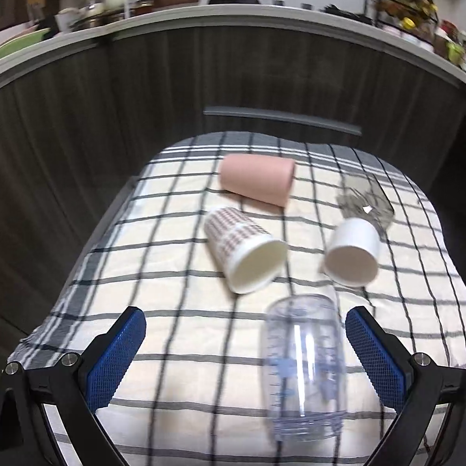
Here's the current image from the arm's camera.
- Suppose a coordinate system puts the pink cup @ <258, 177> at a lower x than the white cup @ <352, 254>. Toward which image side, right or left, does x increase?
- Right
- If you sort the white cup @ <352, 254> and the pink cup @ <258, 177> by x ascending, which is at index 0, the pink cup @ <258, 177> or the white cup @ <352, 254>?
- The pink cup
